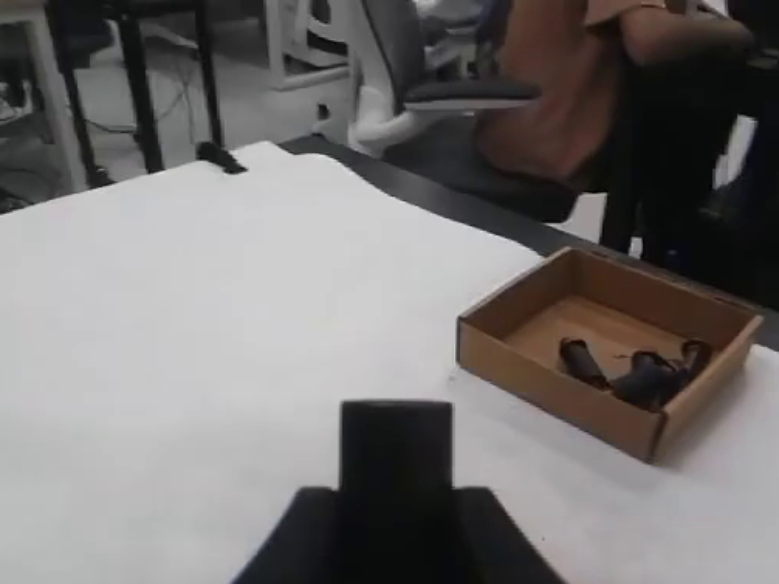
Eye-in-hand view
**To centre the cardboard box located at (519, 358) in the photo, should the camera be panned right or left?
1: right
2: left**
1

**In an unaltered print of this photo, which half, right or left, should you tell a friend to check for the cardboard box located at (519, 358)?
1: left
2: right**
2

